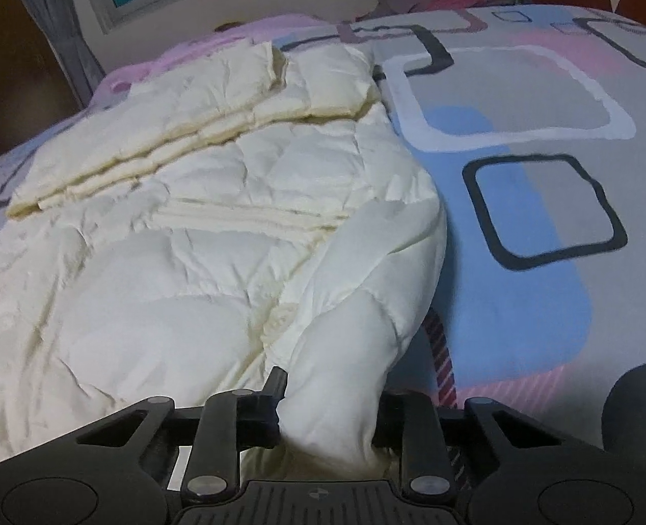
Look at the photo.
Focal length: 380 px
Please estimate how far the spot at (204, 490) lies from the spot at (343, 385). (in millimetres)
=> Roughly 54 millimetres.
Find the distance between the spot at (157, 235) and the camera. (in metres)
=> It's 0.237 metres away.
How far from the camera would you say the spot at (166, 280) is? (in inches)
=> Roughly 8.0 inches from the viewpoint.
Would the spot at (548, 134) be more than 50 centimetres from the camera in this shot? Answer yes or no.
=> no
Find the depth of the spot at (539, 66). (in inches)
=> Estimated at 15.0 inches.
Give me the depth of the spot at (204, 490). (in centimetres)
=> I'd estimate 5.4 centimetres.
